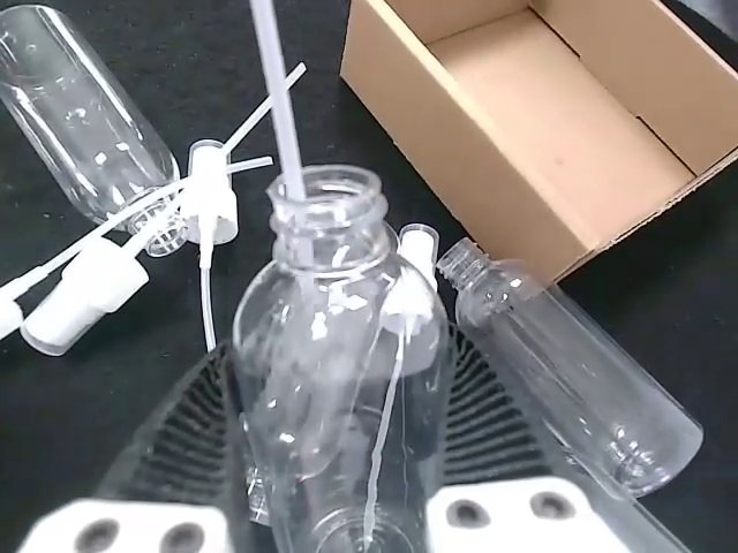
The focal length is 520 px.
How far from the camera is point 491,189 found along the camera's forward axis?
0.21 m

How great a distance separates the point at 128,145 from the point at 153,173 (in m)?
0.01

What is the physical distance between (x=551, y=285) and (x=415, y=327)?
124mm

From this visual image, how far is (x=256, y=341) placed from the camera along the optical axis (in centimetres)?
10.8

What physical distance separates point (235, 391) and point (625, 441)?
13.8 centimetres

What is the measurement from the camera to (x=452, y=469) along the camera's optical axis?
0.09 metres

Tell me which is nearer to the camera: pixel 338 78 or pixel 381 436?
pixel 381 436

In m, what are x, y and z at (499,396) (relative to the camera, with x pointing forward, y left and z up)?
(0.102, -0.027, -0.025)

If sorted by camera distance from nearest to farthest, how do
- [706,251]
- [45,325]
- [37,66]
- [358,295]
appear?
[358,295], [45,325], [37,66], [706,251]

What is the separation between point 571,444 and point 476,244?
9.3cm

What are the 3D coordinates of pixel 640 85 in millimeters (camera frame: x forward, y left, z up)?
(295, -155, 103)

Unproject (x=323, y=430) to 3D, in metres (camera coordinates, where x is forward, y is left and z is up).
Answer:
(0.105, 0.008, -0.032)

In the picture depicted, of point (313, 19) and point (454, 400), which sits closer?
point (454, 400)

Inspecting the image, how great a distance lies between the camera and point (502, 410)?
0.10 metres

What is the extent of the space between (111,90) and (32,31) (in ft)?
0.14

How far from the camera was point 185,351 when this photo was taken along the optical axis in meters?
0.19

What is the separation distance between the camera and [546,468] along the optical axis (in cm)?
8.6

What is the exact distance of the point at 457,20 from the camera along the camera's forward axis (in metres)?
0.30

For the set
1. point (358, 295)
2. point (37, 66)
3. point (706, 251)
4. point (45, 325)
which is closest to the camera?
point (358, 295)

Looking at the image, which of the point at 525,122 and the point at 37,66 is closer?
the point at 37,66

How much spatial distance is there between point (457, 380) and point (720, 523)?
0.558ft

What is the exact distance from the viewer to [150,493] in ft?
0.27

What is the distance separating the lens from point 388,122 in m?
0.25
